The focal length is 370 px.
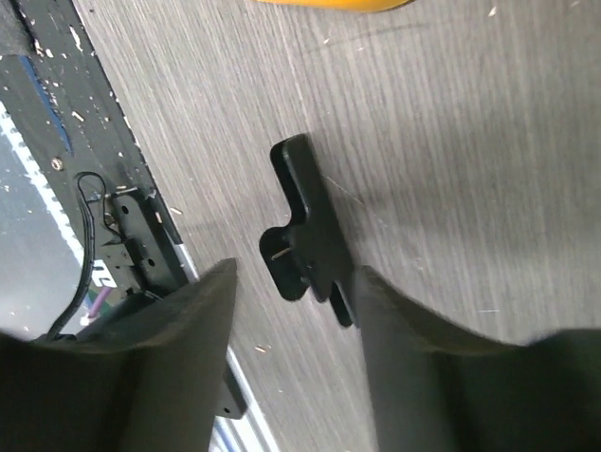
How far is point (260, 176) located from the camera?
0.197 meters

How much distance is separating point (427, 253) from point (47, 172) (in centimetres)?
27.3

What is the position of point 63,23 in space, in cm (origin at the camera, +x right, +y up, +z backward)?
(-13.3, 11.4, -20.7)

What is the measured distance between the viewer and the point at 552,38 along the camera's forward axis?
4.76 inches

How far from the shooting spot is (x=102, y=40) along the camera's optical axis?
201 millimetres

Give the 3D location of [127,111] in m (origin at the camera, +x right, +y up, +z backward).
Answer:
(-0.102, 0.067, -0.217)

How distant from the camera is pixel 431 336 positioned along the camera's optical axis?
0.076 metres

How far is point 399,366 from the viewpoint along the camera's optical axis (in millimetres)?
86

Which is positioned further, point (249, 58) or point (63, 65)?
point (63, 65)

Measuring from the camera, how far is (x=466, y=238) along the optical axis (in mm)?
164

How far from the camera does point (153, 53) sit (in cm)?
19.1

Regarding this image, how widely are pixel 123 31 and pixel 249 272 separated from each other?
0.150m

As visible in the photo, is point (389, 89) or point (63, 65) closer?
point (389, 89)

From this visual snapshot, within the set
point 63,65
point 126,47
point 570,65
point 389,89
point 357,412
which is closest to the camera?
point 570,65

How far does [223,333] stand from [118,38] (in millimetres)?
168

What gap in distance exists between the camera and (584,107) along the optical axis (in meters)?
0.125

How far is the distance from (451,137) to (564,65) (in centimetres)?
4.2

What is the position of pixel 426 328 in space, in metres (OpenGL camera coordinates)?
(0.028, -0.023, -0.082)

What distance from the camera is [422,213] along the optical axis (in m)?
0.167

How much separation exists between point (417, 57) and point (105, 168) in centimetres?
20.7

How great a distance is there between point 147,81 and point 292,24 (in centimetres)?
9.2

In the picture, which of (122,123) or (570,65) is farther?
(122,123)

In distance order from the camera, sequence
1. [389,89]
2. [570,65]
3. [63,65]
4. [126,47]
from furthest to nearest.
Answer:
[63,65] → [126,47] → [389,89] → [570,65]
